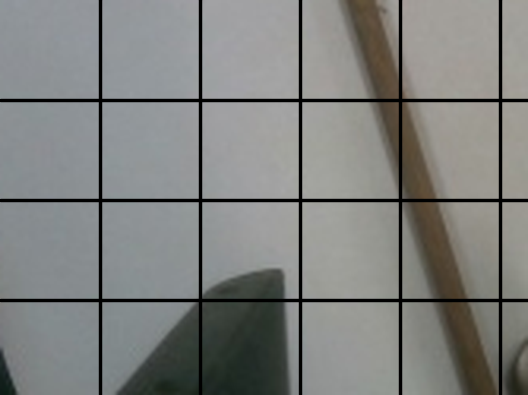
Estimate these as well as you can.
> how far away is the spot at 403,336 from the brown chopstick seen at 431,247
20 millimeters
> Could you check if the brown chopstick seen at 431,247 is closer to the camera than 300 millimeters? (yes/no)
Yes
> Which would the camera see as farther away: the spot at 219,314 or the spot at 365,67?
The spot at 365,67
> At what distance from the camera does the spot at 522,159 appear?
148 millimeters
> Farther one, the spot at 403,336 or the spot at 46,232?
The spot at 46,232
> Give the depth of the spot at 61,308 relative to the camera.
164 millimeters
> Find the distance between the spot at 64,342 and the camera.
162 millimeters
